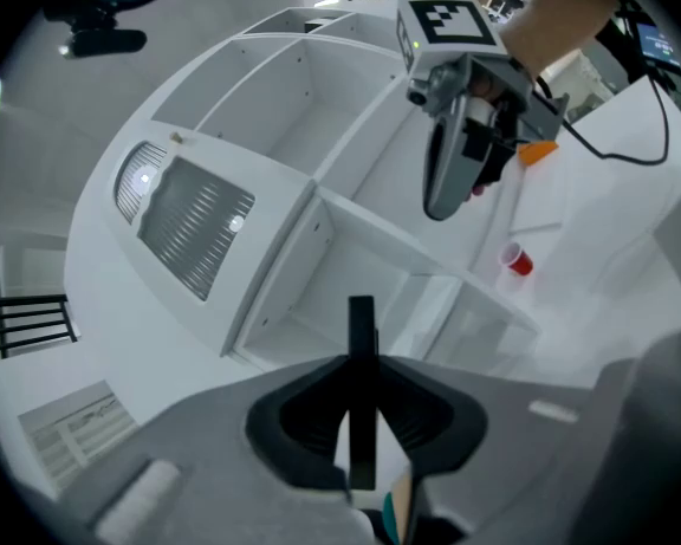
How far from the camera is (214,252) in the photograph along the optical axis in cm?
24.5

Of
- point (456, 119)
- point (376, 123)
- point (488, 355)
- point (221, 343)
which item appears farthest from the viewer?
point (488, 355)

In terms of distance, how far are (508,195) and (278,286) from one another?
0.76 metres

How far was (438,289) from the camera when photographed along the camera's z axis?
0.27 metres

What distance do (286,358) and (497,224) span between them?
696 mm

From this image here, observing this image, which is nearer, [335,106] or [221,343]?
[221,343]

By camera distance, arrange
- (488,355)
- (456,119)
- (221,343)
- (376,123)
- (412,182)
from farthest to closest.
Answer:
(412,182)
(488,355)
(376,123)
(221,343)
(456,119)

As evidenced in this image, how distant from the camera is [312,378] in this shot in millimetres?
78

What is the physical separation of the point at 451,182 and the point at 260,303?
26.9 centimetres

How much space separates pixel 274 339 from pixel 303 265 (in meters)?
0.15

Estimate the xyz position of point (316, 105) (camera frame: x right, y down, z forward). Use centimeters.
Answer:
(-9.5, -59.1, 49.3)

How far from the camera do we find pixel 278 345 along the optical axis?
305mm

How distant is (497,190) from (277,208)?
27.49 inches

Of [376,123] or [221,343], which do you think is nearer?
[221,343]

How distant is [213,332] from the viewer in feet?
0.77

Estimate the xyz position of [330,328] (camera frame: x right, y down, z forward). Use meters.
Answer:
(-0.028, 0.150, 0.469)

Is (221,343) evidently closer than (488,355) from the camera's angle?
Yes

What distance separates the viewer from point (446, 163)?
0.358ft

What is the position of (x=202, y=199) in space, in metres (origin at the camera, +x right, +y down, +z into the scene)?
(-0.231, -0.121, 0.247)

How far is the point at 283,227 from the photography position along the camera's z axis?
0.772ft

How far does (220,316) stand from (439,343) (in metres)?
0.54

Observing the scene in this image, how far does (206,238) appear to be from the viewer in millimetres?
247

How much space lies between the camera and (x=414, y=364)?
89mm
